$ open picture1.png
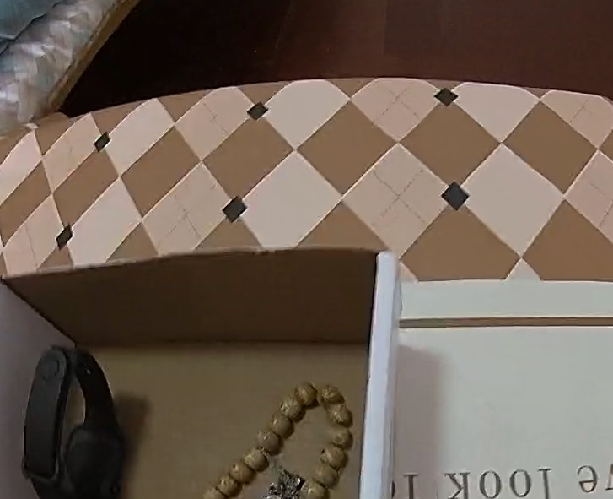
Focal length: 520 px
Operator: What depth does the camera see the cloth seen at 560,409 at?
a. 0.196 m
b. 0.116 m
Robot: a.
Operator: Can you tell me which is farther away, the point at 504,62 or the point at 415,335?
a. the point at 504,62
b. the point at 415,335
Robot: a.
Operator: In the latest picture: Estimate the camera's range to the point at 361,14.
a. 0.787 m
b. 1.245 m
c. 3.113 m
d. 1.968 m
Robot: b.
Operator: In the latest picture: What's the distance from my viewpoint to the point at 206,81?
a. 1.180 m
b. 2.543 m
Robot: a.
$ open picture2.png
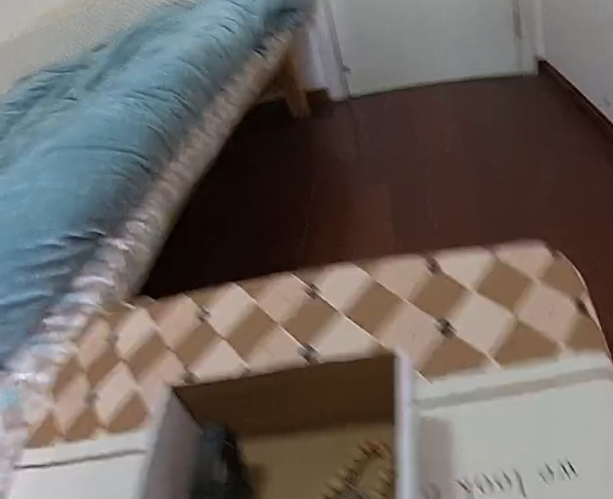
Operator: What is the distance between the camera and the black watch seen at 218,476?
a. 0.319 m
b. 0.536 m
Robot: a.
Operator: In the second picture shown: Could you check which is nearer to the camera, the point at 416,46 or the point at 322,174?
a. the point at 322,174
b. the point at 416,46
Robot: a.
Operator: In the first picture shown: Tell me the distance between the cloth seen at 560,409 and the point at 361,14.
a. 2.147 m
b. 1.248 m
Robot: b.
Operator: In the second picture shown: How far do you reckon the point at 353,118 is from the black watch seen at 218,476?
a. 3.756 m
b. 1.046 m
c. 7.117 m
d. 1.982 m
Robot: d.
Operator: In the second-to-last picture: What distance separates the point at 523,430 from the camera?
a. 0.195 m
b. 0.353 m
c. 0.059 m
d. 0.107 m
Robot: a.
